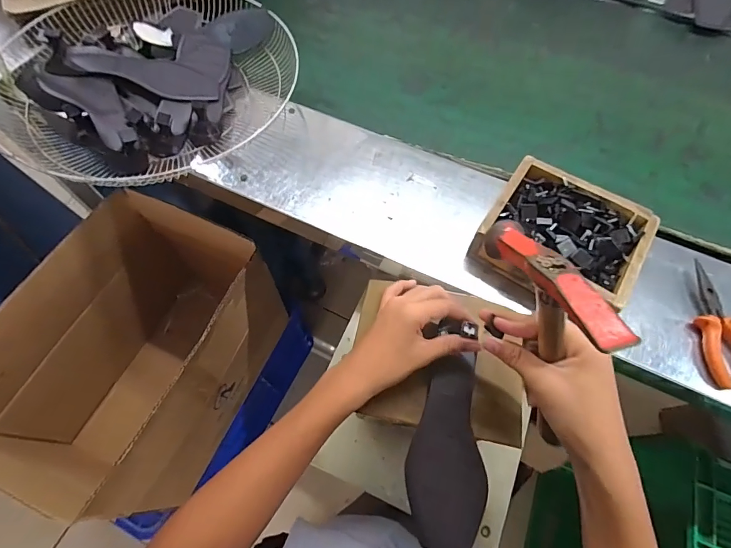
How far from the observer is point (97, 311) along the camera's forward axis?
0.81 m

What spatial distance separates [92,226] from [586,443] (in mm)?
786

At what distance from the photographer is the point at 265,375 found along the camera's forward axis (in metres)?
0.99

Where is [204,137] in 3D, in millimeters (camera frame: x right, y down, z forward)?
(-240, -204, 588)

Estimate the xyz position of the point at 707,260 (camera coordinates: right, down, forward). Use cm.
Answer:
(46.5, -1.9, 53.8)

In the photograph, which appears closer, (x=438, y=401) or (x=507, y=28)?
(x=438, y=401)

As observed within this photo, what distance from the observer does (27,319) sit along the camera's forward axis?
26.15 inches

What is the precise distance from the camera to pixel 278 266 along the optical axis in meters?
1.04

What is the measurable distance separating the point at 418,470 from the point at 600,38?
0.85 m

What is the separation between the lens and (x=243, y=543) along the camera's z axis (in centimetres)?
36.7

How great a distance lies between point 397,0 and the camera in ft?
2.80

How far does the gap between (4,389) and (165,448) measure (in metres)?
0.31

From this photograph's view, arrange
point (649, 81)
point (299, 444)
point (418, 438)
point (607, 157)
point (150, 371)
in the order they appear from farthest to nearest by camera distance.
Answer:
point (150, 371)
point (649, 81)
point (607, 157)
point (418, 438)
point (299, 444)

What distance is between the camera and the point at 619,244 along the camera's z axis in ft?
1.58

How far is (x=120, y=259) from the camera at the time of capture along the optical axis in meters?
0.80

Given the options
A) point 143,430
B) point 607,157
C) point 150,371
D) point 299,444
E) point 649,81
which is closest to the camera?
point 299,444

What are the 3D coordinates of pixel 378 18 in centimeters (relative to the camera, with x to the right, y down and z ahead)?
(2.8, -53.9, 81.9)

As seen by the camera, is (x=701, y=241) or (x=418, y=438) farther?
(x=701, y=241)

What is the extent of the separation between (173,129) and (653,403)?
4.764ft

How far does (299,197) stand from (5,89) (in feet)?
1.61

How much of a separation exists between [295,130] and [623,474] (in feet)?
1.92

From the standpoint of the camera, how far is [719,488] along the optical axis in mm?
609

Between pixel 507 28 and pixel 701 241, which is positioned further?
pixel 507 28
